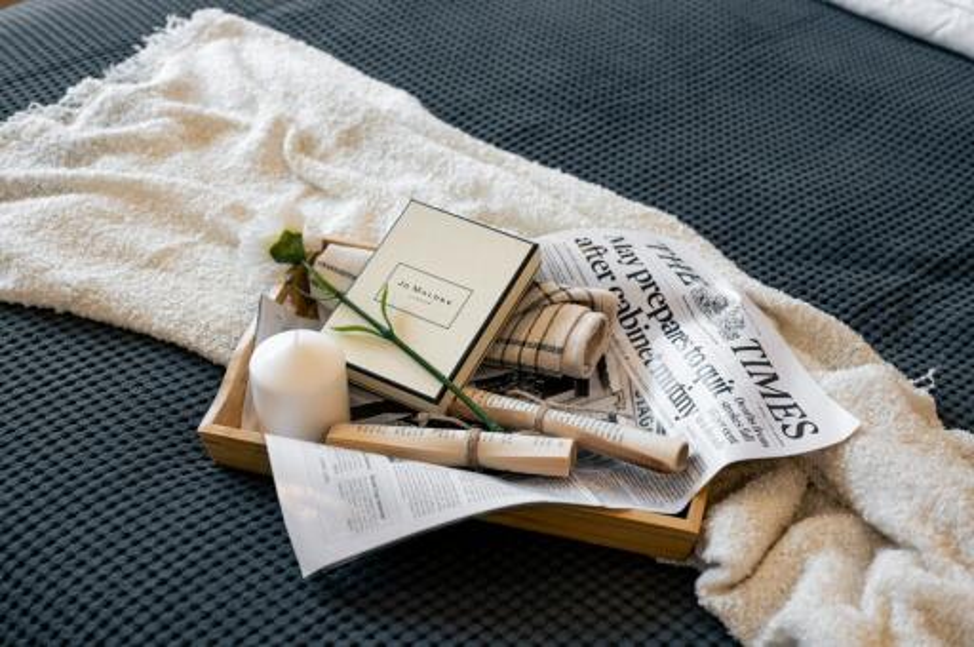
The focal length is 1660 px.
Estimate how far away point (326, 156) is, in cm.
162.3
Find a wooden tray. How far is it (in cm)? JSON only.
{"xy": [527, 516], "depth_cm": 125.5}
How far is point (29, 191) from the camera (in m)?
1.558
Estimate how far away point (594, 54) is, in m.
1.796
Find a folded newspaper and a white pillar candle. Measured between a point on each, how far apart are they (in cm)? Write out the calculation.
Folded newspaper: at (643, 385), depth ≈ 135.2 cm
White pillar candle: at (299, 383), depth ≈ 126.2 cm
Difference in the image plane ≈ 27.1 cm
Depth difference = 135.2 - 126.2 = 9.0 cm
Distance = sqrt(difference in the image plane^2 + depth difference^2) = sqrt(27.1^2 + 9.0^2) = 28.6 cm
